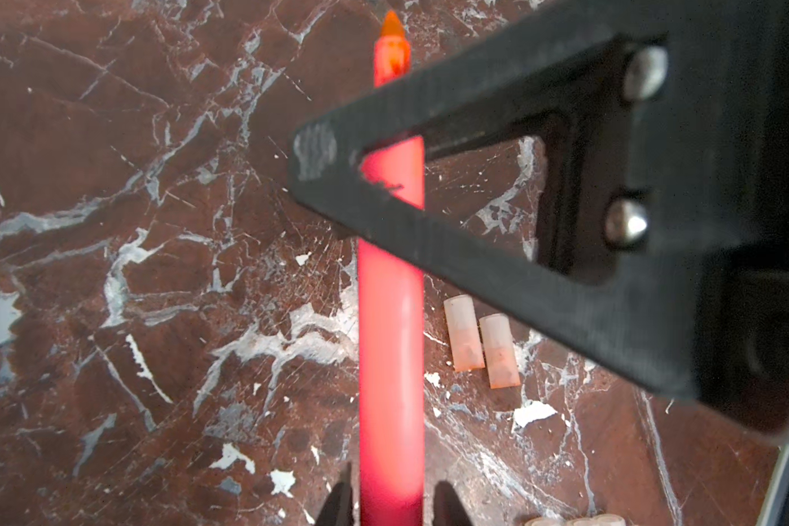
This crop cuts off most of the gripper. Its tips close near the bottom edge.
### In image terms, is the frosted pen cap @ (461, 320) left of the end effector? Write 1 for yes and 0 for no.
0

### how far in front of the tool tip is the orange pen @ (390, 280), along the approach
I need it in inches.
approx. 0.5 inches

### The frosted pen cap @ (461, 320): how far in front of the fingers, along the direction the hand points? I need it in inches.
approx. 4.3 inches

